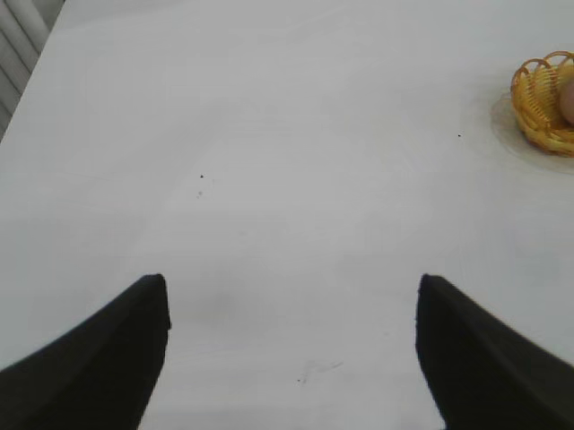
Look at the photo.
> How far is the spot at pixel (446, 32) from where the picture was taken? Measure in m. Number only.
0.564
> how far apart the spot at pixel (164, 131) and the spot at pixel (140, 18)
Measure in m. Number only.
0.204
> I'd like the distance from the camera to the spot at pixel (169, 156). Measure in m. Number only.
0.455
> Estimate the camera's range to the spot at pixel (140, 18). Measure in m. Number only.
0.587
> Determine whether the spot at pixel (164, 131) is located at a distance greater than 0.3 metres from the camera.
Yes
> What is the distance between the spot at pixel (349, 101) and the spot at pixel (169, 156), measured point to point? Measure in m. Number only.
0.196
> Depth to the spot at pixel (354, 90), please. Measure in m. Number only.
0.507
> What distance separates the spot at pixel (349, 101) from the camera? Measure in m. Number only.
0.497
